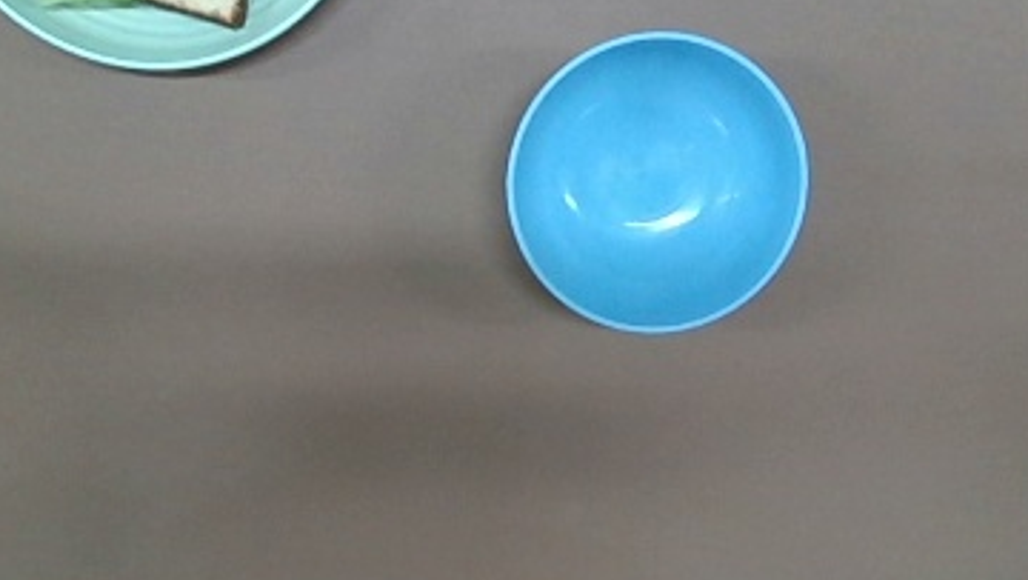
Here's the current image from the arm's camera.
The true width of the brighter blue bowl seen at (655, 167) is 5.3 inches.
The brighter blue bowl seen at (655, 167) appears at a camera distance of 20.9 inches.
